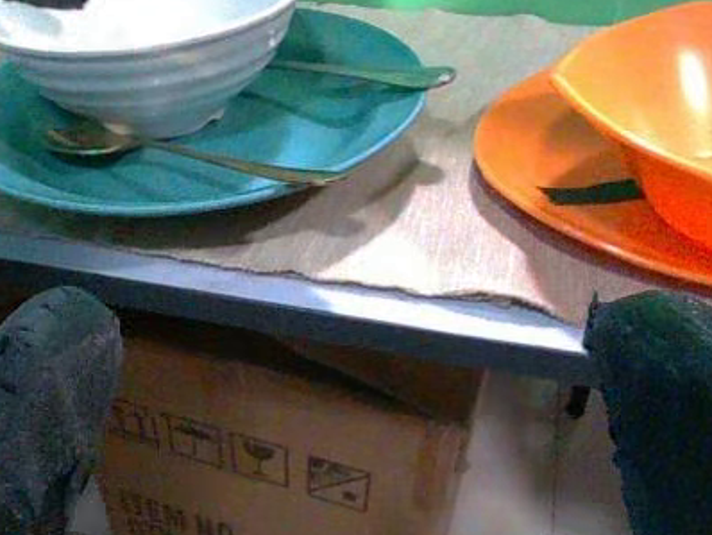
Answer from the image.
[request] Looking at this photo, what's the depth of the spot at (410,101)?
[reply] Roughly 34.6 cm from the viewpoint.
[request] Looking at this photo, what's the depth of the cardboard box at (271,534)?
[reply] Roughly 61.0 cm from the viewpoint.
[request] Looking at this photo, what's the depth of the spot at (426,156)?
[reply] Roughly 36.5 cm from the viewpoint.
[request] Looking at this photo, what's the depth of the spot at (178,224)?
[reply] Roughly 31.3 cm from the viewpoint.
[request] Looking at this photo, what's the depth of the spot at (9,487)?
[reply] Roughly 6.6 cm from the viewpoint.
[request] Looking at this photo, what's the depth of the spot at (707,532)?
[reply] Roughly 7.5 cm from the viewpoint.
